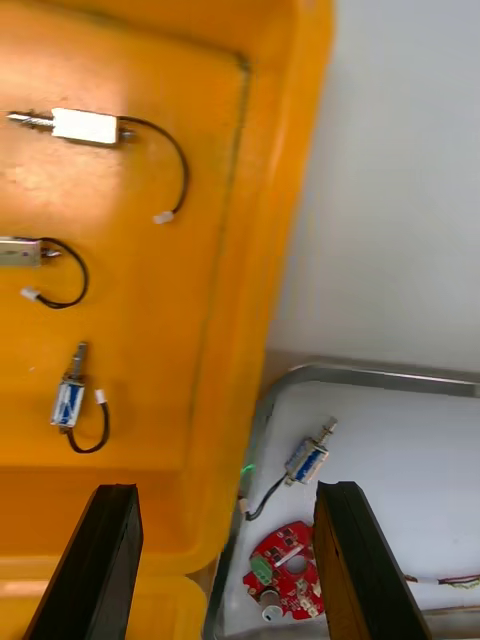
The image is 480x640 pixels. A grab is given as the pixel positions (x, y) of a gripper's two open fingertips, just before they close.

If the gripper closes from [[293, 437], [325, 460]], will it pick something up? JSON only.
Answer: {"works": true}

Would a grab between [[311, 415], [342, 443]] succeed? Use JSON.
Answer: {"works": false, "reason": "slips"}

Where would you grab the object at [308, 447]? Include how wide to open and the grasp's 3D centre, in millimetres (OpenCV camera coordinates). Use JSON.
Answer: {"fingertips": [[292, 434], [329, 459]], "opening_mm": 39, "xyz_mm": [60, 101, 289]}

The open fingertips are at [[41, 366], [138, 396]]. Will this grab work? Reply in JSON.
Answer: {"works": true}

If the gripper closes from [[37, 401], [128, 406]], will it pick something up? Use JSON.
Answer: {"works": true}

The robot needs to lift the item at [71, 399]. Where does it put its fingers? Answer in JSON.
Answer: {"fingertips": [[34, 396], [128, 394]]}

